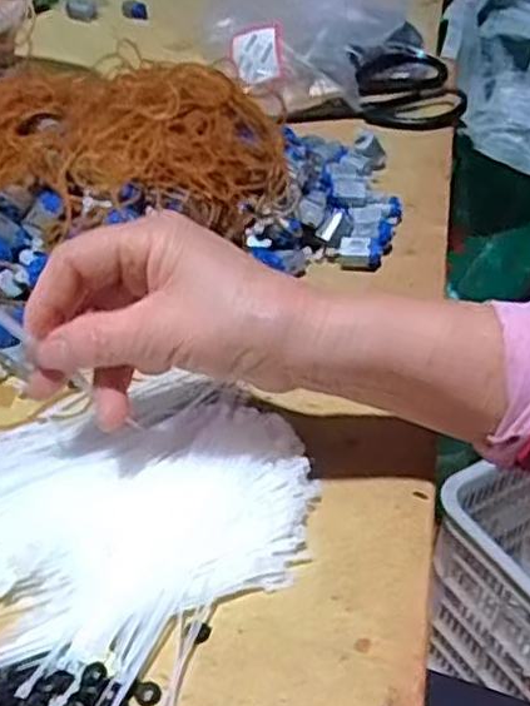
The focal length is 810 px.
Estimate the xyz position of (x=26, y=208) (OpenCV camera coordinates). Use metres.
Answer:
(-0.139, -0.083, 0.509)

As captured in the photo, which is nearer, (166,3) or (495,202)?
(495,202)

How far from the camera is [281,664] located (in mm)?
323

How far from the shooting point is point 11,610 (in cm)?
34.3

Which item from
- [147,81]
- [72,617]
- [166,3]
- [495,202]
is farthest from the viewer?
[166,3]

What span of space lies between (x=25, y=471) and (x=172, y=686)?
0.132 m

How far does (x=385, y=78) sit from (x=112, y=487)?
1.698 ft

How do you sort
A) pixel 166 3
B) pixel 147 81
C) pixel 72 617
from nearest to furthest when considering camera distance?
pixel 72 617 → pixel 147 81 → pixel 166 3

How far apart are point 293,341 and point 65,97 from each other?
30.0 cm

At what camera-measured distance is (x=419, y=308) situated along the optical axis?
339mm

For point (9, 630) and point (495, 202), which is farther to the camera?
point (495, 202)

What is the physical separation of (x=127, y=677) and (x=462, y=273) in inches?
23.60

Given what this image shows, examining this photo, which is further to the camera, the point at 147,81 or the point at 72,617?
the point at 147,81

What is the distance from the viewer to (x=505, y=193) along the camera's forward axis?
78.1 centimetres

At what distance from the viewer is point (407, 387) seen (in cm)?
34.3

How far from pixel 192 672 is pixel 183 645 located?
13mm

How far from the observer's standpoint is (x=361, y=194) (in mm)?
576

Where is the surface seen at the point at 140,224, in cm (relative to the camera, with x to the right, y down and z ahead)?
(-4.9, -5.1, 34.6)

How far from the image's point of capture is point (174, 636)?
0.332 meters

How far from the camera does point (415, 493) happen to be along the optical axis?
39.1 centimetres

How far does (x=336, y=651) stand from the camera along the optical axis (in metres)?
0.326

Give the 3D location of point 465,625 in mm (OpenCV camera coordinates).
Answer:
(251, 342, 962)

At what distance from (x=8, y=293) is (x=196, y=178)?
12.4cm
